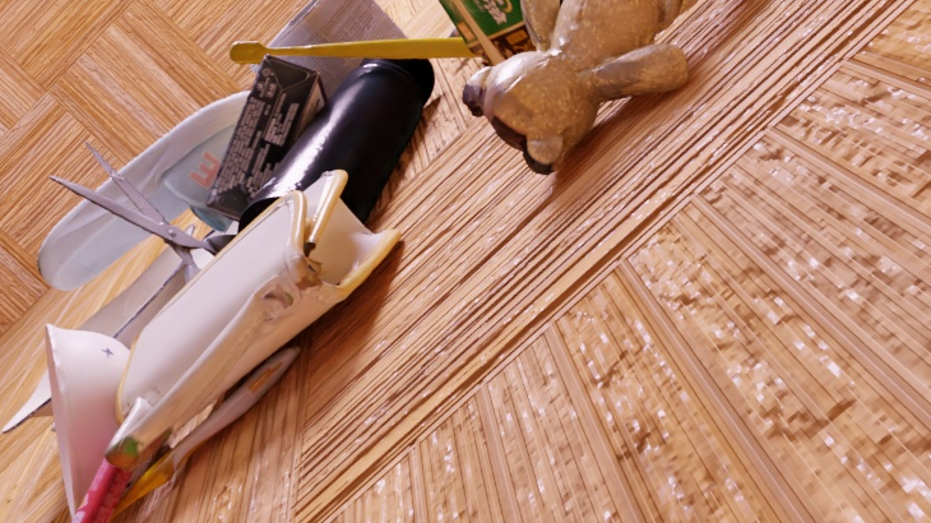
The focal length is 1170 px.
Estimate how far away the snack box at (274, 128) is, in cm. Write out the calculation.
Edges: (299, 64), (236, 220)
Physical size across the view ≈ 12.1 cm
Size in the image = √((299 − 236)² + (220 − 64)²) = 168 px
Depth = focal length × physical size ÷ size in the image = 1170 × 12.1 ÷ 168 = 84.3 cm
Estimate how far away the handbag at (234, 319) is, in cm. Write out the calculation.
Edges: (104, 456), (387, 230)
Physical size across the view ≈ 19.2 cm
Size in the image = √((387 − 104)² + (456 − 230)²) = 362 px
Depth = focal length × physical size ÷ size in the image = 1170 × 19.2 ÷ 362 = 62.1 cm
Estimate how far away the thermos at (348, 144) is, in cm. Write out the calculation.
Edges: (371, 59), (240, 228)
Physical size across the view ≈ 14.7 cm
Size in the image = √((371 − 240)² + (228 − 59)²) = 214 px
Depth = focal length × physical size ÷ size in the image = 1170 × 14.7 ÷ 214 = 80.4 cm
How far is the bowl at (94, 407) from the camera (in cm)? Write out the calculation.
Edges: (65, 328), (75, 512)
Physical size across the view ≈ 11.1 cm
Size in the image = √((75 − 65)² + (512 − 328)²) = 184 px
Depth = focal length × physical size ÷ size in the image = 1170 × 11.1 ÷ 184 = 70.6 cm
